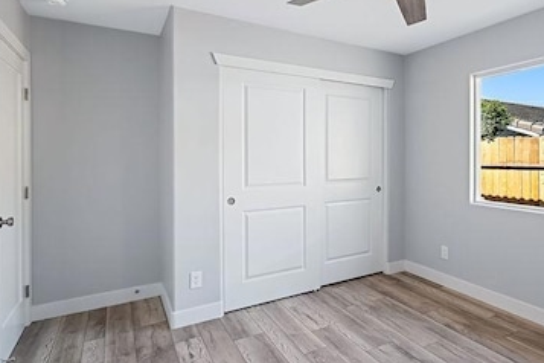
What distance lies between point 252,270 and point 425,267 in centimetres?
186

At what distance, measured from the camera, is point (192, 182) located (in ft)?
9.85

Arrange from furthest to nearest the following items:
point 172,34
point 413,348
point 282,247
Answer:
point 282,247
point 172,34
point 413,348

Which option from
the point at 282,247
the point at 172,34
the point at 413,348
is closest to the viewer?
the point at 413,348

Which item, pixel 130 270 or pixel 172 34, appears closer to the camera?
pixel 172 34

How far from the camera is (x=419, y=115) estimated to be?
3.68 metres

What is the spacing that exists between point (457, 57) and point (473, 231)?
5.56 ft

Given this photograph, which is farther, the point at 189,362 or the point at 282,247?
the point at 282,247

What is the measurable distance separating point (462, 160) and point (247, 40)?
2.28 meters

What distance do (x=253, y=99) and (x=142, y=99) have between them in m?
1.10

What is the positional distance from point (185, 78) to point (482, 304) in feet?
10.4

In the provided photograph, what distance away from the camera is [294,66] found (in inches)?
130

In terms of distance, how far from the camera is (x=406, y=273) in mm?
3846

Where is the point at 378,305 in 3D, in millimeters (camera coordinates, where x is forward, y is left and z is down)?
(3086, -974, 1101)

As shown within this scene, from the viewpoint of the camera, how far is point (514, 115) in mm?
2817

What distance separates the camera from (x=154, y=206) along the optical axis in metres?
3.70

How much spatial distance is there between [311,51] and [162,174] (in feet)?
5.98

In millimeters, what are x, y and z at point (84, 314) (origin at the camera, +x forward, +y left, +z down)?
(3399, 1512, 1112)

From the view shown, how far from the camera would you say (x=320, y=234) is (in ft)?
11.8

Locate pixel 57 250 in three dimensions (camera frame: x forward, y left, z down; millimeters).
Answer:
(3400, 1729, 568)

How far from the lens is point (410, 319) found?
2784 mm

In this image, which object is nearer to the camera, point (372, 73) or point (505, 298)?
point (505, 298)

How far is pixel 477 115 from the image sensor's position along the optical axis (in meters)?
3.10
